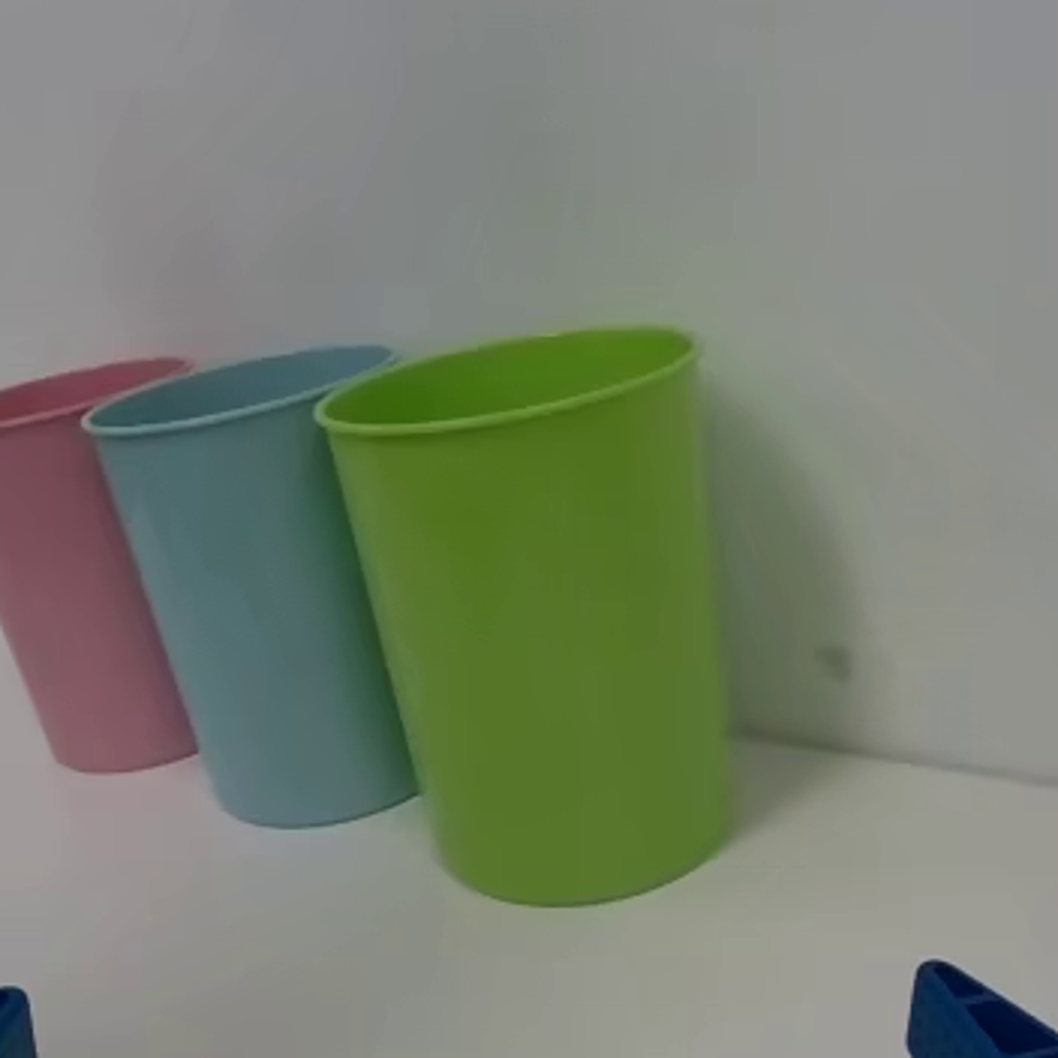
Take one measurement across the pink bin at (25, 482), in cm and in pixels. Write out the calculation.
Real size ≈ 25.2 cm
Edge pixels: (56, 374), (59, 759)
Size in the image = √((59 - 56)² + (759 - 374)²) = 385 px
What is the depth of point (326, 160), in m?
0.636
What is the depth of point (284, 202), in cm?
66.6
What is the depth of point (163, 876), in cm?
61.1
